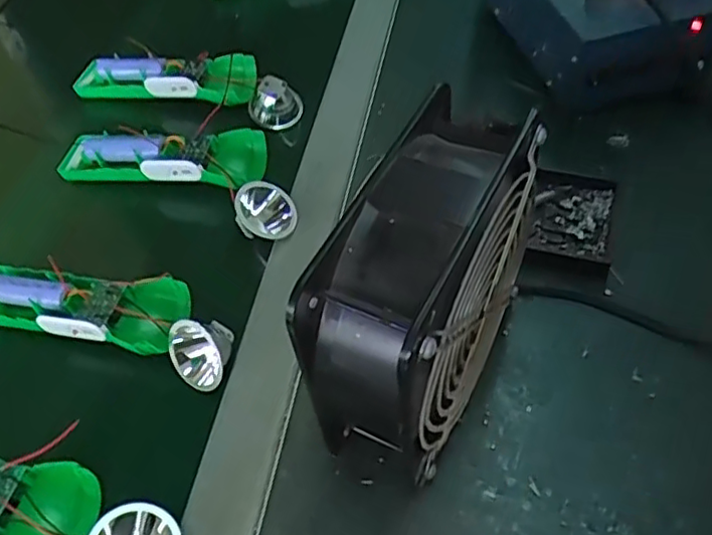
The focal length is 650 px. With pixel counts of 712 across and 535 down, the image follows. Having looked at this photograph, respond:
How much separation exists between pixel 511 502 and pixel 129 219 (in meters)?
0.34

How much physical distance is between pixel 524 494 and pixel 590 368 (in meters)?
0.08

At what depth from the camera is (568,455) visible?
0.34 metres

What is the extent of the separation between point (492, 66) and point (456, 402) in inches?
9.98

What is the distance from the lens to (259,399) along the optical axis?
0.37 meters

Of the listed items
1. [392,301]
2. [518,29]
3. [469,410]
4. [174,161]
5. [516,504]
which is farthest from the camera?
[174,161]

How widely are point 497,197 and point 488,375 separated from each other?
0.373ft

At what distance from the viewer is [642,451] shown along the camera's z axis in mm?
332

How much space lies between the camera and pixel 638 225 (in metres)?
0.40

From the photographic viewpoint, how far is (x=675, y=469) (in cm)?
32.4

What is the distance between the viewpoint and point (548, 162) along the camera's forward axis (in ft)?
1.35

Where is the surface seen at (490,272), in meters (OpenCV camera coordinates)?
(0.060, 0.002, 0.293)

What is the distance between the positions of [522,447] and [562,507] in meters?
0.03

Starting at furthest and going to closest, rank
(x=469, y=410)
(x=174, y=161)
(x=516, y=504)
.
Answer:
1. (x=174, y=161)
2. (x=469, y=410)
3. (x=516, y=504)

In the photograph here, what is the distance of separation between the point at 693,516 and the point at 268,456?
21.2cm

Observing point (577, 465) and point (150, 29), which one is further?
point (150, 29)

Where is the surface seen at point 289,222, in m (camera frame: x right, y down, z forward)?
(-0.043, -0.029, 0.424)

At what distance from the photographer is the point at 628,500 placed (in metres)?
0.32

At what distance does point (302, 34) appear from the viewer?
589 millimetres

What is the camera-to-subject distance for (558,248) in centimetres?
39.7

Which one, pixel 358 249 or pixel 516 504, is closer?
pixel 358 249

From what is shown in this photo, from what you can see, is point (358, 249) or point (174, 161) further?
point (174, 161)

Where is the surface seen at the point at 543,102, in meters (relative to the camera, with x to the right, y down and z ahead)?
(0.125, -0.111, 0.438)
